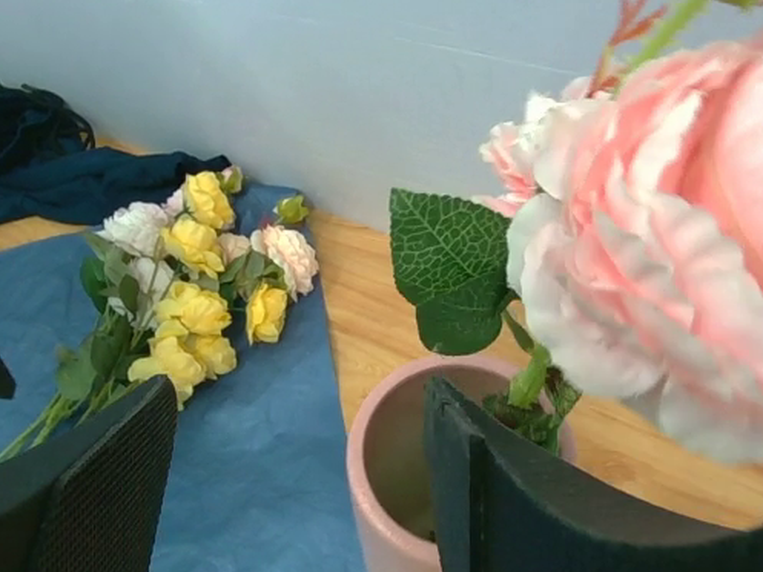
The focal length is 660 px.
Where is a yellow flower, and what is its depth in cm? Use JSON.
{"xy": [266, 309], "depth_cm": 60.3}
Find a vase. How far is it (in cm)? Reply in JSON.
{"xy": [383, 456], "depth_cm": 28.1}
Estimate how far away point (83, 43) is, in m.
0.698
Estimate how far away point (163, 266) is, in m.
0.615
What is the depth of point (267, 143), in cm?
66.4
